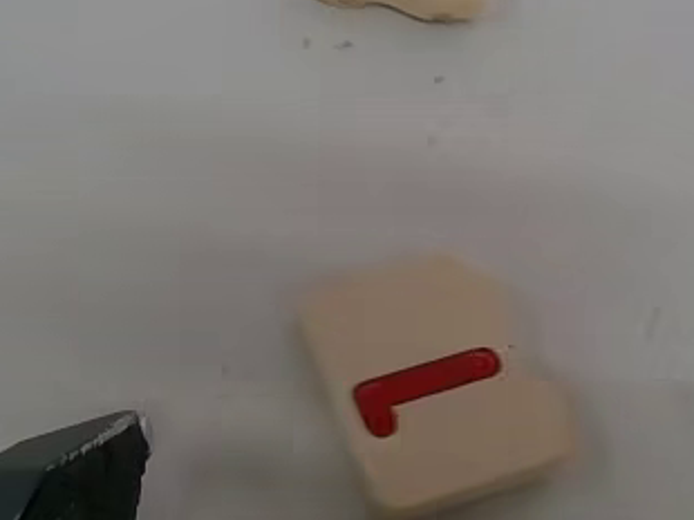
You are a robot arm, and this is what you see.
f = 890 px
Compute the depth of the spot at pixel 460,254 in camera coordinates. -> 0.131 metres
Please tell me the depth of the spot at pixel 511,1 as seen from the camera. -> 0.169 metres
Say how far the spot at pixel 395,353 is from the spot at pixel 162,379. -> 0.031 metres
